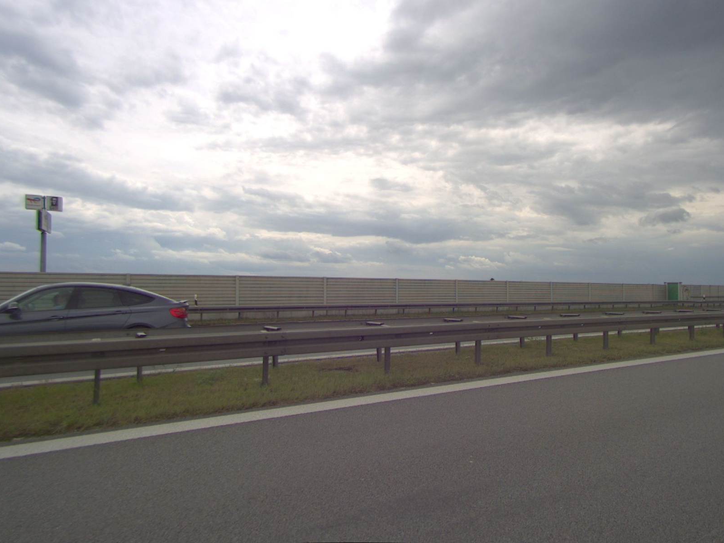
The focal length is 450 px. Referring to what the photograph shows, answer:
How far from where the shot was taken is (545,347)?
9.17 metres

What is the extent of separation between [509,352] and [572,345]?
2.00m

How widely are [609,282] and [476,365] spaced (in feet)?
126

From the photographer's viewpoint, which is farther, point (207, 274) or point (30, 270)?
point (207, 274)

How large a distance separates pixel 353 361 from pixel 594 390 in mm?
3783

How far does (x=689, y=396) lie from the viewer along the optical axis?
5928 millimetres

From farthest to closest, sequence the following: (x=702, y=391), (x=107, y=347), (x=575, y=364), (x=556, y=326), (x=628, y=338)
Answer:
(x=628, y=338)
(x=556, y=326)
(x=575, y=364)
(x=702, y=391)
(x=107, y=347)

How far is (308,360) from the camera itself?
7.84 metres

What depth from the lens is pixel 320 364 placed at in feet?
25.2

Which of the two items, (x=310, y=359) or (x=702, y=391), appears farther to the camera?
(x=310, y=359)

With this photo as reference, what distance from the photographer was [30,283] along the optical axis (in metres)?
18.3

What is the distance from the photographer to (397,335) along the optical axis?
6808 mm

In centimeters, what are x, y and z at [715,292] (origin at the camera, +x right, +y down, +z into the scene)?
(3856, 219, 4912)

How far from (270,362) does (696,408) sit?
5727 millimetres

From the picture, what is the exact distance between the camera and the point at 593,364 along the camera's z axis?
7.99m

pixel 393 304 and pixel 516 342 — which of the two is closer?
pixel 516 342

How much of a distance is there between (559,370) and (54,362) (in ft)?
23.4

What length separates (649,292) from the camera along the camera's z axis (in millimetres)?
43401

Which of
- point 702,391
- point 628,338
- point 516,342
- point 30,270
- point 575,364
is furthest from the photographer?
point 30,270

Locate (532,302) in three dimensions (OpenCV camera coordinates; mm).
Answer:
(12434, 2148, 32696)

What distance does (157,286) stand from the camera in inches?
819

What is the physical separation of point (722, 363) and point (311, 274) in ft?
63.4

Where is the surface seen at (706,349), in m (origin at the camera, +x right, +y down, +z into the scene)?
(7.70, 1.68, 10.05)
